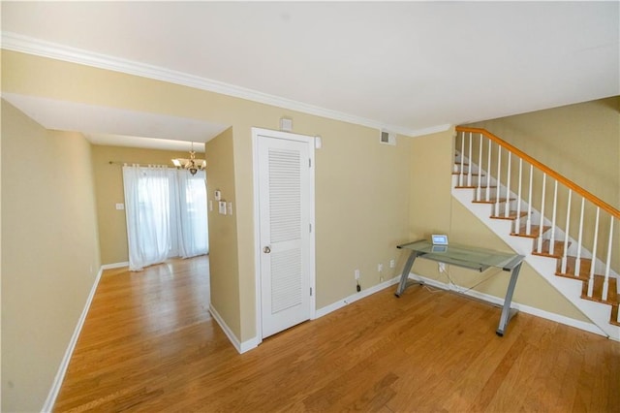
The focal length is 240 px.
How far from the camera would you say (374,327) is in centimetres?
263

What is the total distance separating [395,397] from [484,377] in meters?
0.80

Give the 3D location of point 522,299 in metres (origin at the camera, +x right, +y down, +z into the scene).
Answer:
(2.62, 1.14, 2.91)

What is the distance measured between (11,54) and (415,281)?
4.64 m

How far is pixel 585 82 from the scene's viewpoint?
2.04 m

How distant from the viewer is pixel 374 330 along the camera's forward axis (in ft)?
8.48

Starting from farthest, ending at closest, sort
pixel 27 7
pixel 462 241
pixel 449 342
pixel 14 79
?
pixel 462 241 > pixel 449 342 > pixel 14 79 > pixel 27 7

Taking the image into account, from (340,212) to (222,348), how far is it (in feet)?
6.42

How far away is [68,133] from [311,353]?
12.3ft

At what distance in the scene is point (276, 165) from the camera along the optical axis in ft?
7.93

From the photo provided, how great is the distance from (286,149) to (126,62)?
1.38 metres

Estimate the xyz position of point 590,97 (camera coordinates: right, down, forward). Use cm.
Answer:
(278, -108, 234)

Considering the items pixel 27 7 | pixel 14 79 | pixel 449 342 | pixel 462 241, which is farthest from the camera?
pixel 462 241

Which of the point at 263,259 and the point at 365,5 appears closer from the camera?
the point at 365,5

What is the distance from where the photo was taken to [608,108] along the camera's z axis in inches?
108

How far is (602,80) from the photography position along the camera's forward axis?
1999 millimetres

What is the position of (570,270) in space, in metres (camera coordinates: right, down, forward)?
(2.96, 0.73, 2.69)

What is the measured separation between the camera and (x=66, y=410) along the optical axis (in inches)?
67.5

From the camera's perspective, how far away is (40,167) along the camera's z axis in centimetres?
200

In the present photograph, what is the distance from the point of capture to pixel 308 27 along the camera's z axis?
1313 millimetres

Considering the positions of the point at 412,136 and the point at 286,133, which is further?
the point at 412,136

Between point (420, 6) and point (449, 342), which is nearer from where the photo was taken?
point (420, 6)

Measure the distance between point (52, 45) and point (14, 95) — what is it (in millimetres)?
376
